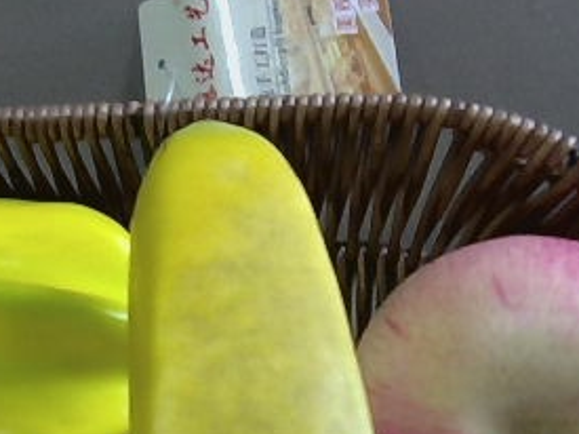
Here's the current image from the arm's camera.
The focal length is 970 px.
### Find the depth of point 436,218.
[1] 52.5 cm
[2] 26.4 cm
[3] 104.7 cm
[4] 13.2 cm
2

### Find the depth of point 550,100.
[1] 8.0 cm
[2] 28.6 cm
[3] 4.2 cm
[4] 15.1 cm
2

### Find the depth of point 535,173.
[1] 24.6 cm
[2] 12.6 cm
1

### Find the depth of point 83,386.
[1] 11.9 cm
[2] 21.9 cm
2

